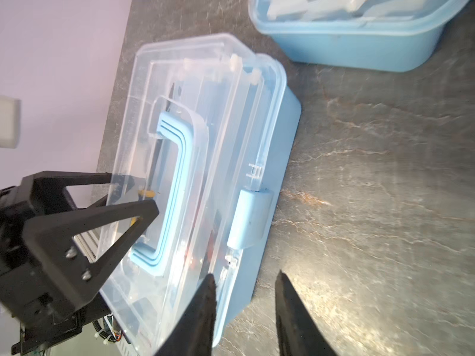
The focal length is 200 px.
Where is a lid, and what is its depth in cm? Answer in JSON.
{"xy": [280, 16], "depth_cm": 17.2}
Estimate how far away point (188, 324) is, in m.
0.067
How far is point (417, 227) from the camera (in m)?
0.169
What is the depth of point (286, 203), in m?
0.235
